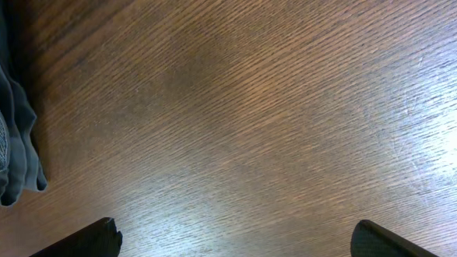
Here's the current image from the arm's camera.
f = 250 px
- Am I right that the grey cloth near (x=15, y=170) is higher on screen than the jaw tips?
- Yes.
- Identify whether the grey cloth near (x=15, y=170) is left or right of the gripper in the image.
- For the grey cloth near (x=15, y=170), it's left.
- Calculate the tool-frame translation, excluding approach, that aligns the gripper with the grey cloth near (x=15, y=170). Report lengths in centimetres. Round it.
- It's 20cm left and 5cm down.
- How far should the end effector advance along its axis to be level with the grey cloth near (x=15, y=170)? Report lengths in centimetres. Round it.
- The grey cloth near (x=15, y=170): 12cm.
